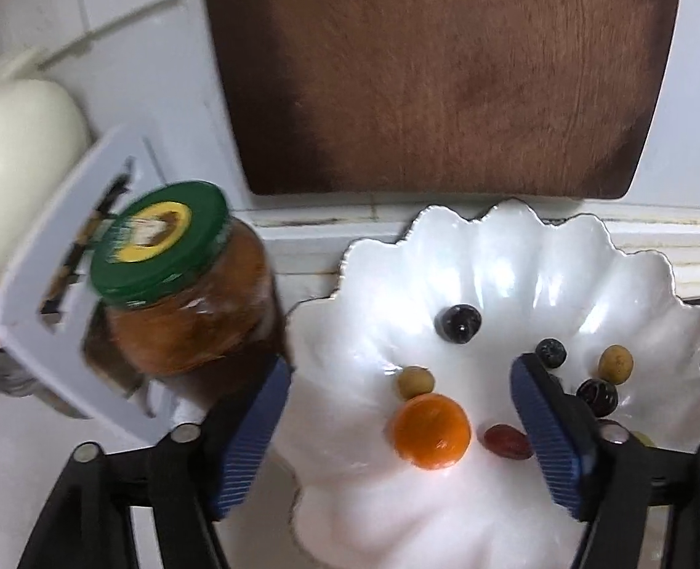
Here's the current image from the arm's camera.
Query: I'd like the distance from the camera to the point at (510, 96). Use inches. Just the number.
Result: 7.0
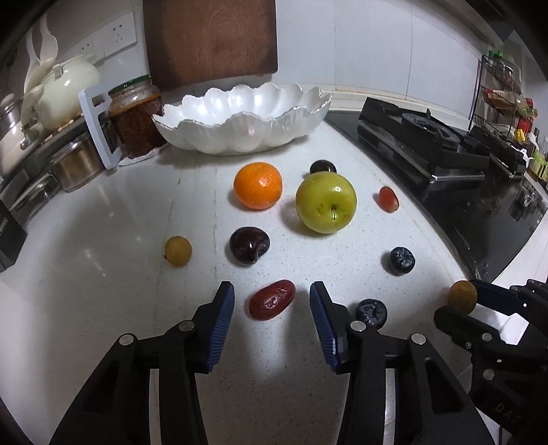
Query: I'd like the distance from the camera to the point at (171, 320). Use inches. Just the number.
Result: 4.9
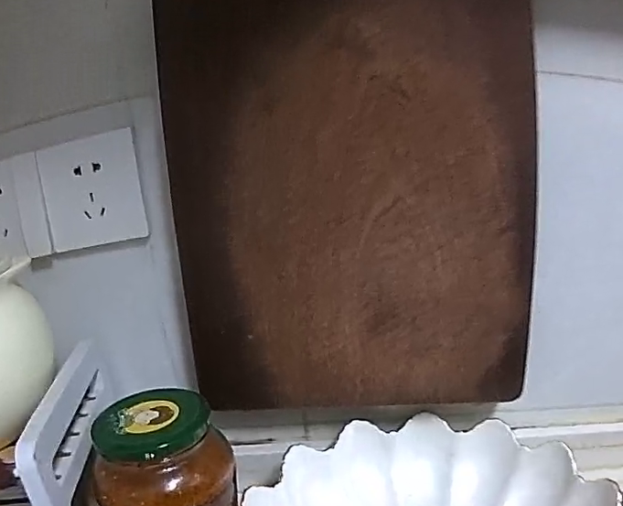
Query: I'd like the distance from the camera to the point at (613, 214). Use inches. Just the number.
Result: 17.0
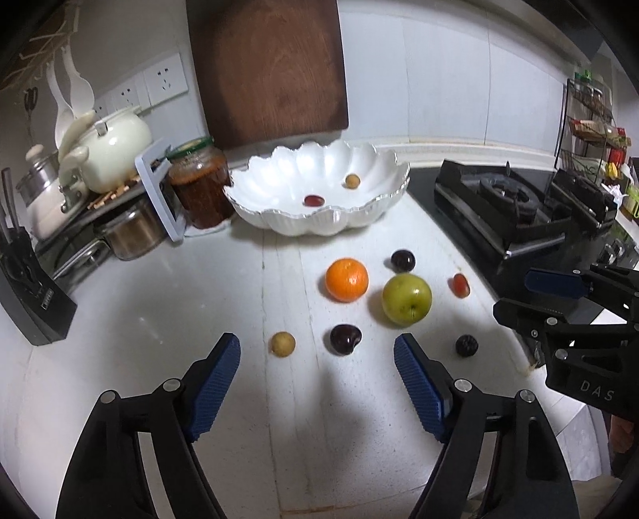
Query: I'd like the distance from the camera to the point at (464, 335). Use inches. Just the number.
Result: 7.8
